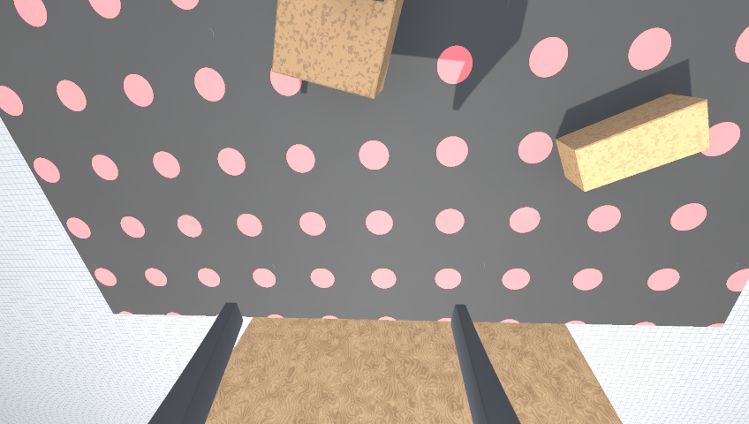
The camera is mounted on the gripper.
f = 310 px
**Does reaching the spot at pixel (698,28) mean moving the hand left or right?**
Right.

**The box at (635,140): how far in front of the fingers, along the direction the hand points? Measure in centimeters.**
8.6 cm.

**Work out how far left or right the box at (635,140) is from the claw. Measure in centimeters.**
16.7 cm to the right.

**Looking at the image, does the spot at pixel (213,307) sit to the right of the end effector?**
Nope.

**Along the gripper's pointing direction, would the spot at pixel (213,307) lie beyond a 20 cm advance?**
Nope.

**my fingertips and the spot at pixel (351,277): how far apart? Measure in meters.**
0.150 m.

